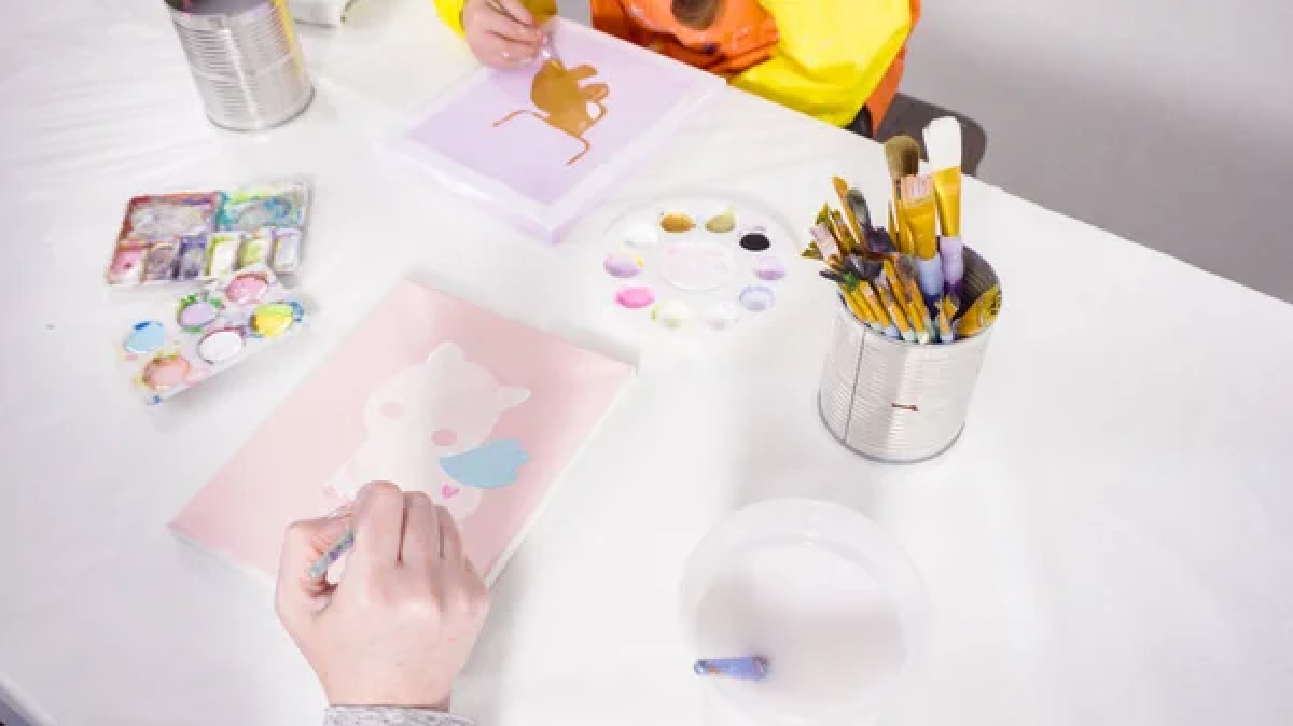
**Estimate how far from the lens the white bear painting at pixel 416,431 is.
1: 103.0 cm
2: 38.2 cm
3: 62.7 cm**
1

**Grasp planning: width of the bundle of paintbrushes?
1: 3.2 cm
2: 5.6 cm
3: 9.7 cm**
3

**Could you tell me how long the watercolor paint set at pixel 210,233 is in the real world?
1: 9.7 cm
2: 15.3 cm**
2

**For my lab report, what is the width of the tin can at pixel 901,384?
1: 26.5 cm
2: 11.5 cm
3: 17.4 cm**
2

**Let's figure out how wide the white bear painting at pixel 416,431 is.
1: 42.8 cm
2: 19.6 cm**
2

**How broad is the white palette with paint dabs at pixel 694,266?
1: 3.3 cm
2: 1.6 cm
3: 14.6 cm
4: 7.0 cm**
3

**what depth is the bundle of paintbrushes at
1: 51.8 cm
2: 93.3 cm**
2

